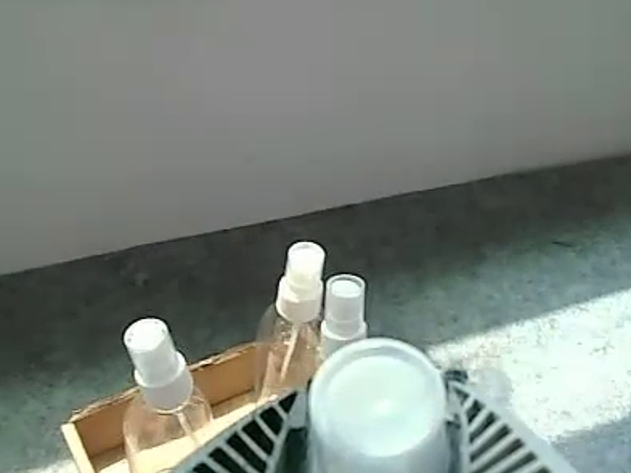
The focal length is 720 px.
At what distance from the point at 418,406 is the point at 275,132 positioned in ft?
1.39

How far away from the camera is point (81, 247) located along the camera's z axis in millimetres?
529

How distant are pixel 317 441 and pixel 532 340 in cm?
42.4

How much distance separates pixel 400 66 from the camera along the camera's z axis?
0.53 m

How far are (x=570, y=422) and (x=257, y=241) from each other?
263mm

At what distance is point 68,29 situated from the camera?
42.5 centimetres

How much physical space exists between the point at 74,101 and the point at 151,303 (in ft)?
0.46

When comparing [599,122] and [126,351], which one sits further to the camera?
[599,122]

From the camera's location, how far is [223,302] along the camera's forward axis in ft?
1.69

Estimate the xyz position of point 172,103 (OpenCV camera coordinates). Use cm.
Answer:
(-9.1, -8.5, 48.1)

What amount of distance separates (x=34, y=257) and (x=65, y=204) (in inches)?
1.93

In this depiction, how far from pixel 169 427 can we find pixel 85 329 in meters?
0.17

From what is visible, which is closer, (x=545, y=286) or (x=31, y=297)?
(x=31, y=297)

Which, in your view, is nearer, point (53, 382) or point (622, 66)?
point (53, 382)

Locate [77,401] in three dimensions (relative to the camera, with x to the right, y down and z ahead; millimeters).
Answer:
(-144, 101, 445)

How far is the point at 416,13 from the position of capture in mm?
505

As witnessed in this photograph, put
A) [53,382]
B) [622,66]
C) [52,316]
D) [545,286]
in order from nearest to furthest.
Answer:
[53,382], [52,316], [545,286], [622,66]

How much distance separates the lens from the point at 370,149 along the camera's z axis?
1.881 ft

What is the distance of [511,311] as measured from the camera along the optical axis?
530 mm

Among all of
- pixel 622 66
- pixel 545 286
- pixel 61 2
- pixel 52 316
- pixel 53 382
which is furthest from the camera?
pixel 622 66

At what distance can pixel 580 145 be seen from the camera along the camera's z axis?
0.67 m

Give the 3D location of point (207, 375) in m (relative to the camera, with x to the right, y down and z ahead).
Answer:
(-0.065, 0.084, 0.433)

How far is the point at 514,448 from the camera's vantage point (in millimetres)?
106
